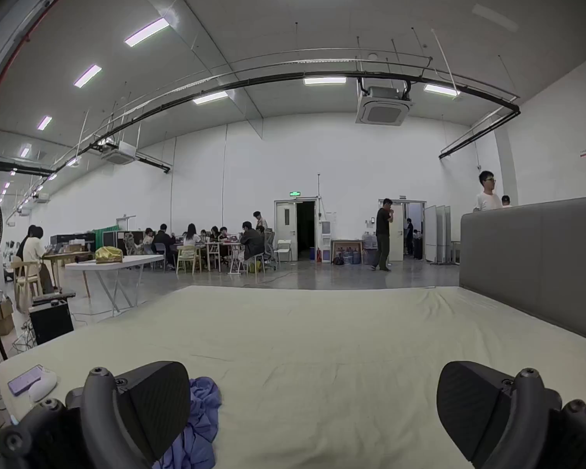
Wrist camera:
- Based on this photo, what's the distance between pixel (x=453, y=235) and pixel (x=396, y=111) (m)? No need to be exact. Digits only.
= 5.2
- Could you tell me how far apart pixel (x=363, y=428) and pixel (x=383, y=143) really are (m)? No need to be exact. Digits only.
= 8.1
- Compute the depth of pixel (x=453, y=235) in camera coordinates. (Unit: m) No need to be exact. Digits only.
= 6.4
